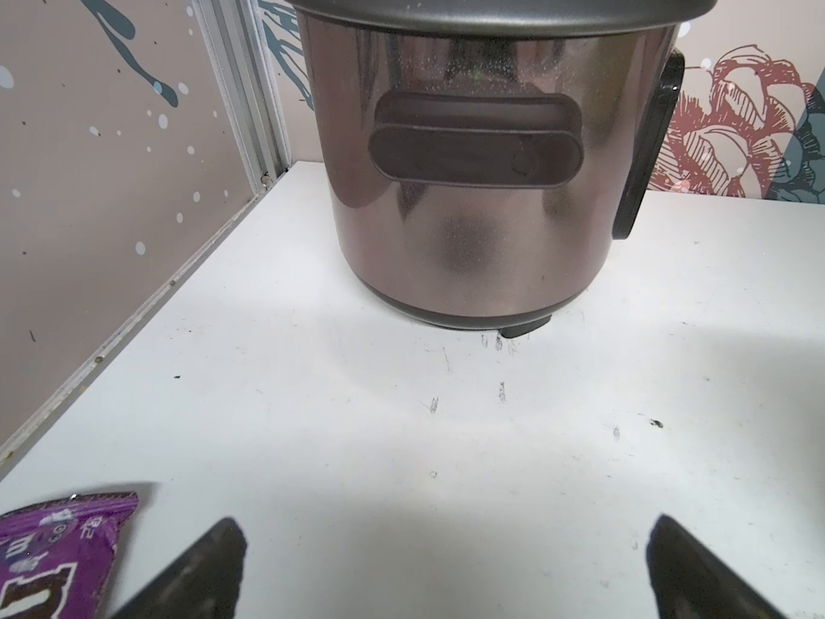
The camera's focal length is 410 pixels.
Hit the purple candy packet at column 28, row 582 sideways toward the nearest side edge of the frame. Which way is that, left or right? Answer in JSON. Answer: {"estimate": "left"}
Is a leftward move in the image the correct choice for getting from the purple candy packet at column 28, row 582 to the steel rice cooker? Answer in JSON. Answer: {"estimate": "no"}
If the items were listed from top to bottom as they appear in the image, would the purple candy packet at column 28, row 582 come after the steel rice cooker? Answer in JSON. Answer: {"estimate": "yes"}
